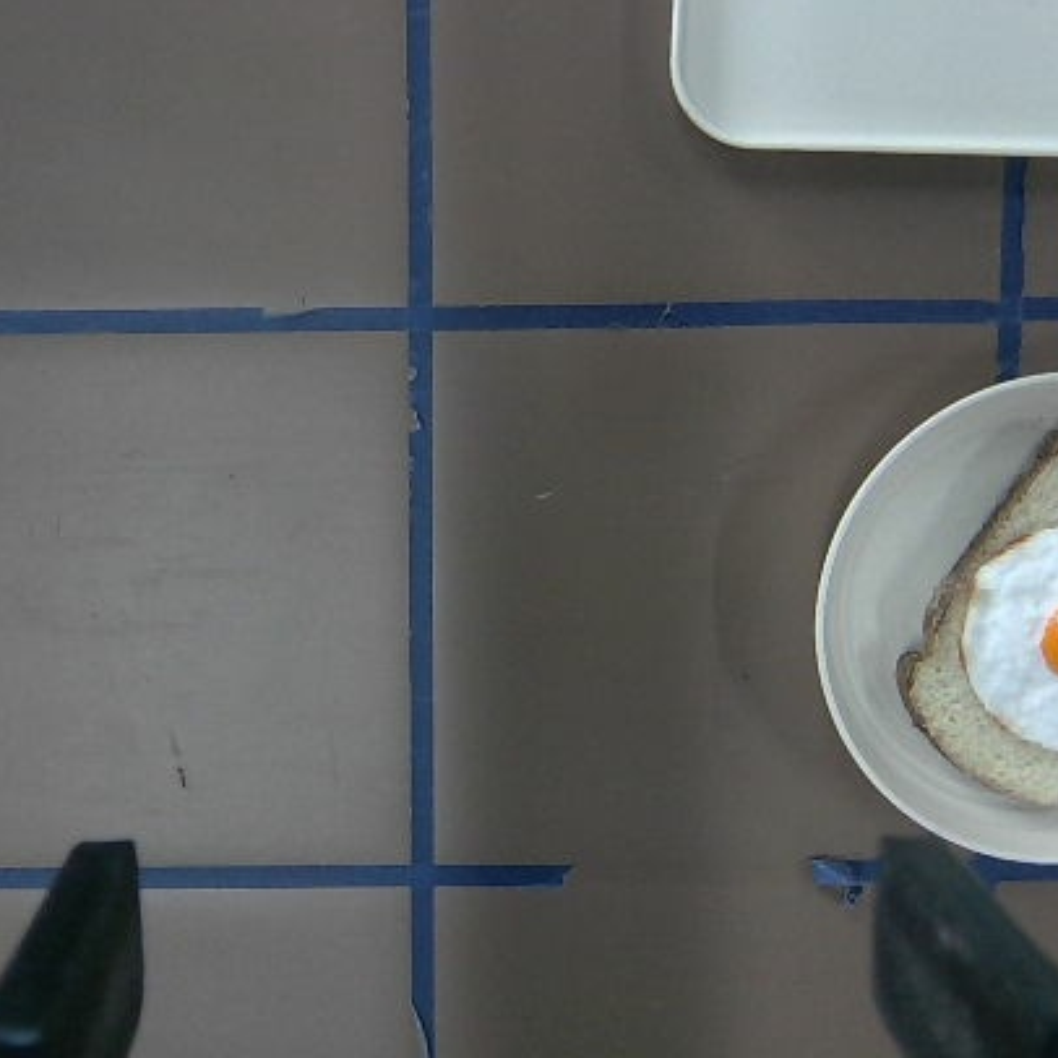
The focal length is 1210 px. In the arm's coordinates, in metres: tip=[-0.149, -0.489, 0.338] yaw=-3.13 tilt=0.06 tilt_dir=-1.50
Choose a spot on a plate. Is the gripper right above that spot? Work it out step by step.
Plate: at (926, 499)
Spot straight below the gripper: (443, 529)
Error right in the image ≈ 0.196 m
Error up in the image ≈ 0.011 m
Image right, in the arm's axes = (cos(yaw), sin(yaw)) = (cos(-3.13), sin(-3.13)) = (-1.000, -0.012)
Image up, in the arm's axes = (-sin(yaw), cos(yaw)) = (0.012, -1.000)
Move = error right × image right + error up × image up = 0.196 × (-1.000, -0.012) + 0.011 × (0.012, -1.000) = (-0.196, -0.013) m
New position = tip + move = (-0.149, -0.489) + (-0.196, -0.013) = (-0.345, -0.502) m
Distance to move = √((-0.196)² + (-0.013)²) = 0.196 m
Lined up (within 0.02 m)? 0.196 ≥ 0.02, so no
